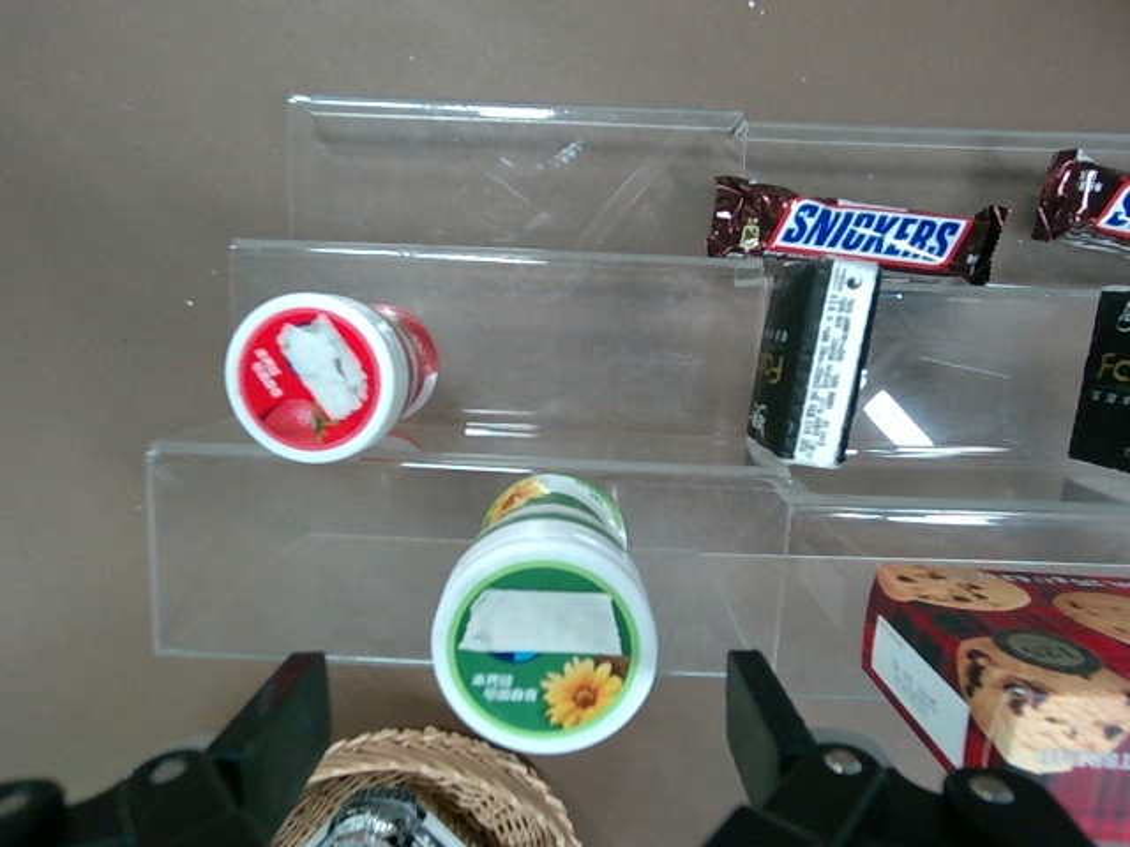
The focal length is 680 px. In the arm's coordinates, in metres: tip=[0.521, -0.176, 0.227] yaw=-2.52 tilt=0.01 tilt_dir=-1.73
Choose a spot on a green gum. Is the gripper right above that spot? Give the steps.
Green gum: pixel (542, 639)
Where the gripper would land: (532, 643)
Error right in the image: about 0.003 m
Error up in the image: about 0.000 m
Image right, in the arm's axes = (cos(yaw), sin(yaw)) = (cos(-2.52), sin(-2.52)) = (-0.813, -0.582)
Image up, in the arm's axes = (-sin(yaw), cos(yaw)) = (0.582, -0.813)
Move = error right * image right + error up * image up = 0.003 * (-0.813, -0.582) + 0.000 * (0.582, -0.813) = (-0.002, -0.002) m
Goal = tip + move = (0.521, -0.176) + (-0.002, -0.002) = (0.519, -0.178) m
Distance to move = sqrt((-0.002)^2 + (-0.002)^2) = 0.003 m
Lined up (within 0.02 m)? 0.003 < 0.02, so yes
